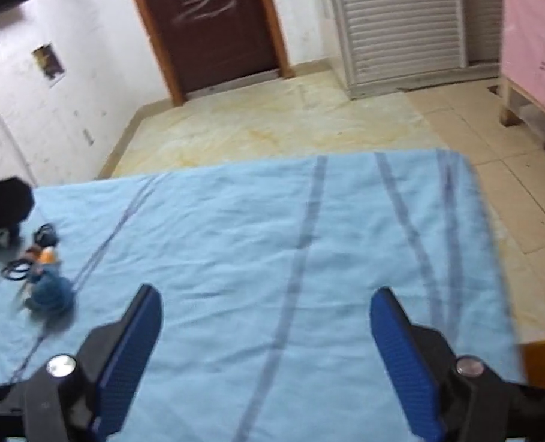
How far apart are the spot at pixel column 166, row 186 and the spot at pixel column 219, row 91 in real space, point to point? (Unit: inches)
about 97.7 in
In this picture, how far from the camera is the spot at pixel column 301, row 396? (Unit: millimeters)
about 160 mm
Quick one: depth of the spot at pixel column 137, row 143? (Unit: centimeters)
about 229.4 cm
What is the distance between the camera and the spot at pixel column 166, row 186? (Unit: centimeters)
about 32.2 cm
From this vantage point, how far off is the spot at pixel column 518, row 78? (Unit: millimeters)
about 1240 mm
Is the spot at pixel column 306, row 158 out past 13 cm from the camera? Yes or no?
yes
